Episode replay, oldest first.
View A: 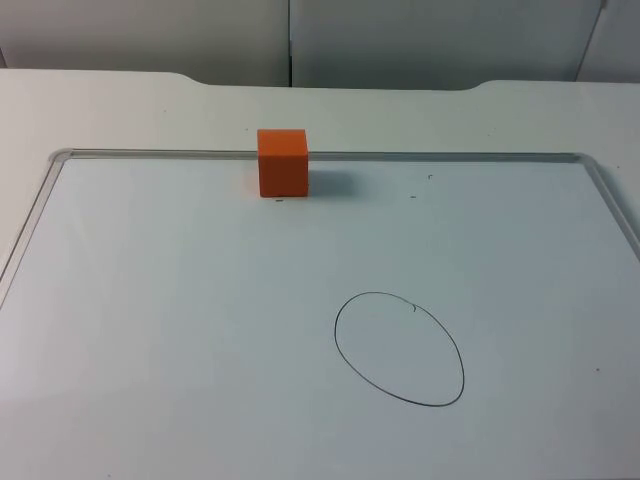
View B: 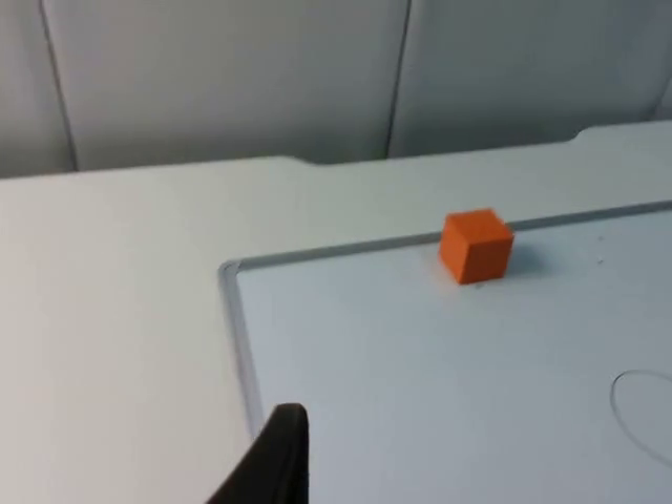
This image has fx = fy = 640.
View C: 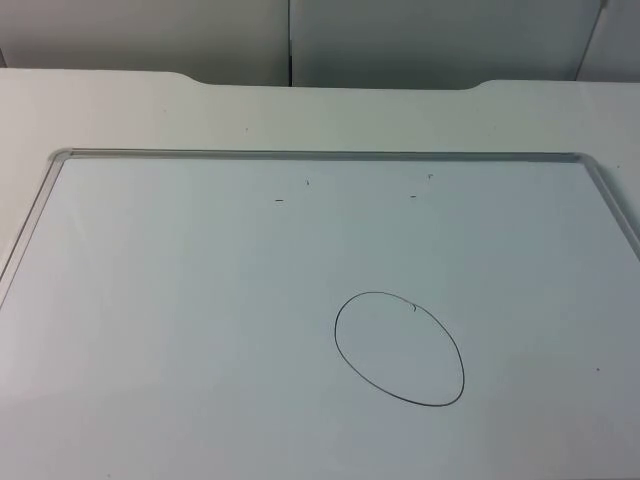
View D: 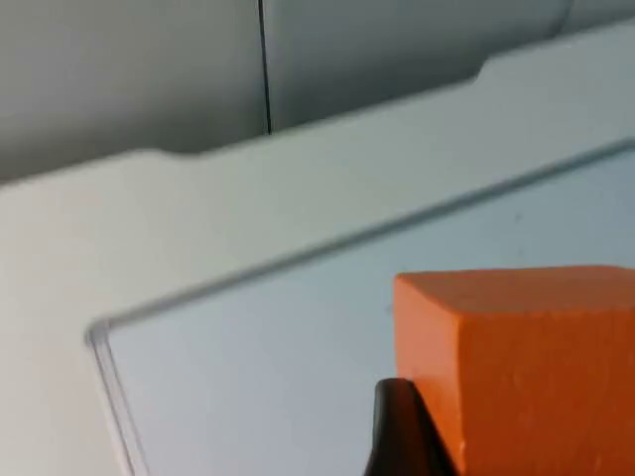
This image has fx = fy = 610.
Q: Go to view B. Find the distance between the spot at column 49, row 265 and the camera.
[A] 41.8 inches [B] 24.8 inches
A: B
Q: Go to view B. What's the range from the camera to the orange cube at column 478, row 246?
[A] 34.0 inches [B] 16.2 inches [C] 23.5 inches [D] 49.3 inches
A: C
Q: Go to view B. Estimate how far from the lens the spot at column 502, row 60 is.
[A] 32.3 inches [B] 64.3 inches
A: A
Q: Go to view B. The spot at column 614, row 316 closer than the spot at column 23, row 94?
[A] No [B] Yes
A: B
